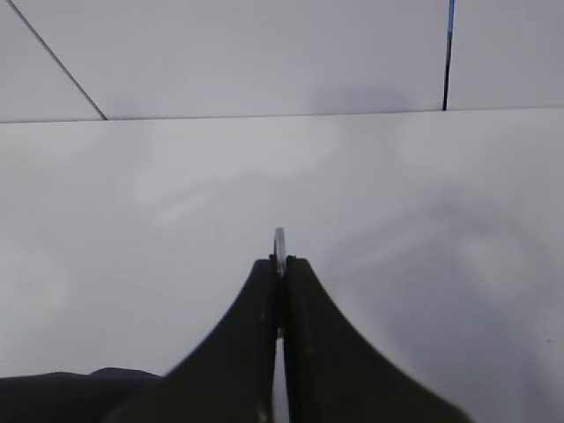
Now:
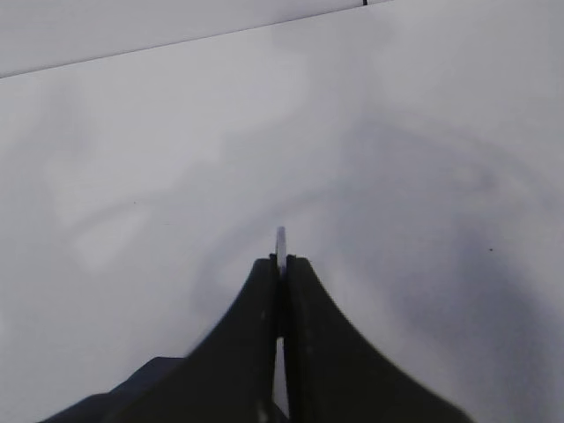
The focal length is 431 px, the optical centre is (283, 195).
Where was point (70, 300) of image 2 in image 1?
[147, 324]
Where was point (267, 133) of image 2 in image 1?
[337, 204]
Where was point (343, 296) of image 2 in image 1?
[396, 359]
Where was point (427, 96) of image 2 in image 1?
[483, 195]
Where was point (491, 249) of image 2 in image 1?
[532, 337]
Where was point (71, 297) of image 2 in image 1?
[148, 320]
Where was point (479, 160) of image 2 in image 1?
[526, 258]
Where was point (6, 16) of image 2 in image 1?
[129, 74]
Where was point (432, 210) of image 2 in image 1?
[482, 294]
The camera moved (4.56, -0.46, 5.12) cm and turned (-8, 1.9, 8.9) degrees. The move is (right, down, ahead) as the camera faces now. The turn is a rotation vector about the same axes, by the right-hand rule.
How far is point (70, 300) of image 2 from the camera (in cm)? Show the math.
In image 1: (147, 324)
Lens distortion: small
Without the rotation = (147, 324) rotated by (8, -1.9, -8.9) degrees = (153, 282)
Shift in x = 153 − 70 = 83 px
Pixels from centre = 153 − 283 = -130 px
Depth = (focal length × move right − pixels from centre × move ahead) ÷ shift = (431 × 4.56 − (-130) × 5.12) ÷ 83 = (1965.36 − (-665.6)) ÷ 83 = 2630.96 ÷ 83 = 31.7 cm
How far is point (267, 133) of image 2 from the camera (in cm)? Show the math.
In image 1: (337, 204)
Lens distortion: small
Without the rotation = (337, 204) rotated by (8, -1.9, -8.9) degrees = (319, 136)
Shift in x = 319 − 267 = 52 px
Pixels from centre = 319 − 283 = 36 px
Depth = (focal length × move right − pixels from centre × move ahead) ÷ shift = (431 × 4.56 − 36 × 5.12) ÷ 52 = (1965.36 − 184.32) ÷ 52 = 1781.04 ÷ 52 = 34.3 cm
